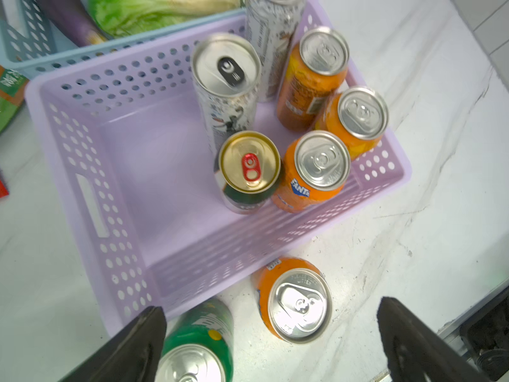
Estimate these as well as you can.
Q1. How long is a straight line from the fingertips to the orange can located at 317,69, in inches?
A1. 8.2 inches

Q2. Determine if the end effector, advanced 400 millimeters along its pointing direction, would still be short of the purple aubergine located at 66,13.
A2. No

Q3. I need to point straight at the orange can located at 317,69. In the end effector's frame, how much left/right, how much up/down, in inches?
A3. 2.4 inches to the right / 3.7 inches up

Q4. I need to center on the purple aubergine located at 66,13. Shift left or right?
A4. Left

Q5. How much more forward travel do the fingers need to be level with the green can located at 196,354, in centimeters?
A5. 2.7 centimeters

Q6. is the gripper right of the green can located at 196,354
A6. Yes

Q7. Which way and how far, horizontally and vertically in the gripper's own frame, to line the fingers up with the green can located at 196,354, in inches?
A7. 1.7 inches to the left / 3.3 inches down

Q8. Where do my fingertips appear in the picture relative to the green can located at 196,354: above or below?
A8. Above

